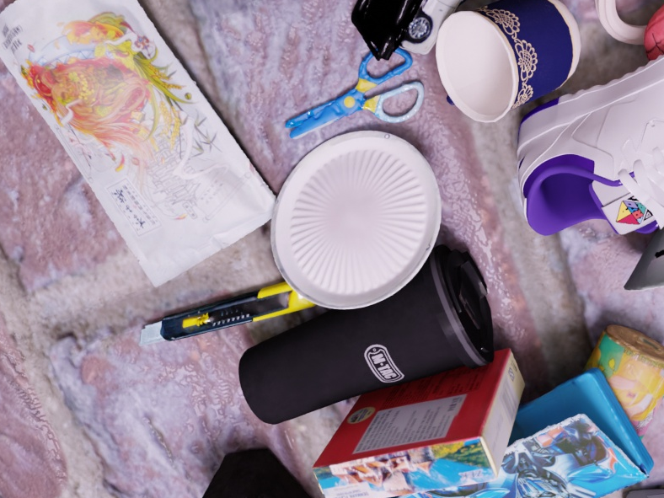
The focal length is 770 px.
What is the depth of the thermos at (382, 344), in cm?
66.9
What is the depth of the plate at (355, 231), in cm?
65.0
